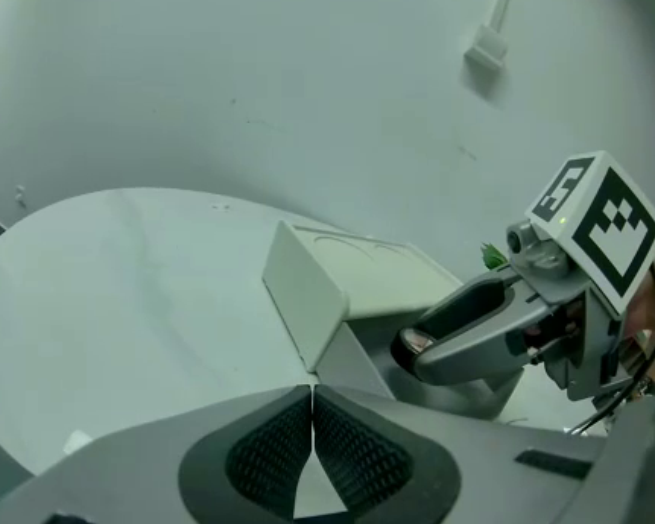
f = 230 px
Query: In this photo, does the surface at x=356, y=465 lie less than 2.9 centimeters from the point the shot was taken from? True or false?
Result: false
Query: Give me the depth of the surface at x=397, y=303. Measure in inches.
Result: It's roughly 8.4 inches from the lens.
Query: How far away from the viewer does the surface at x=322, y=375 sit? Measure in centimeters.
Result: 17.6 centimeters from the camera.
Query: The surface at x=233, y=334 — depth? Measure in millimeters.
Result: Estimated at 192 millimeters.
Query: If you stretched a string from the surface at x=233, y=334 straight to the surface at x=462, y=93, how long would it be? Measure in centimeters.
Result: Roughly 68.0 centimeters in a straight line.
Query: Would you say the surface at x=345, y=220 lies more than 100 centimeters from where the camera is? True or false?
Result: false
